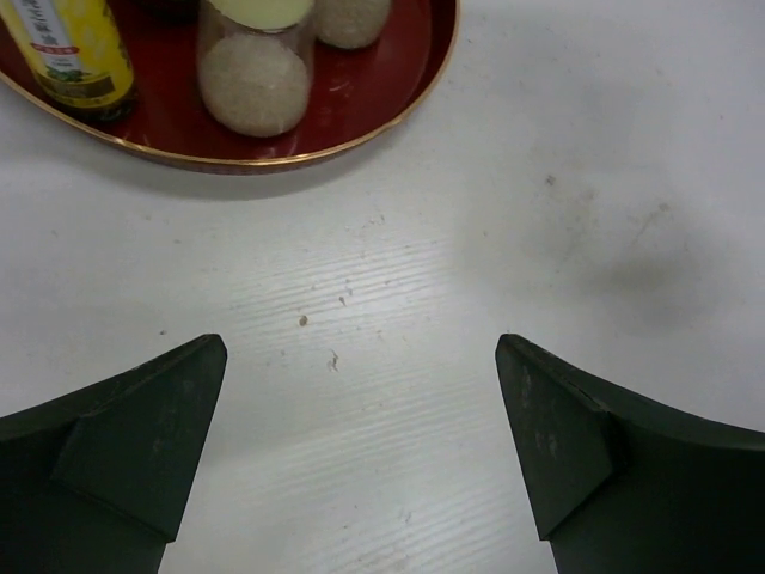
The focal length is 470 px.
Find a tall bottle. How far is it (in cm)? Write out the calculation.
Pixel: (69, 44)
Endpoints: (31, 70), (118, 36)
Apparent size = sqrt((118 - 31)^2 + (70 - 36)^2) = 93 px
Actual size: about 4.2 cm
Distance = focal length * actual size / apparent size = 470 * 4.2 / 93 = 21.2 cm
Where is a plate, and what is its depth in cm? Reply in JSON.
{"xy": [367, 90], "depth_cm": 29.8}
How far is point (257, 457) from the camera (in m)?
0.228
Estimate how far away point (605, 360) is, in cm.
29.8
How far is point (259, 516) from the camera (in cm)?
22.1
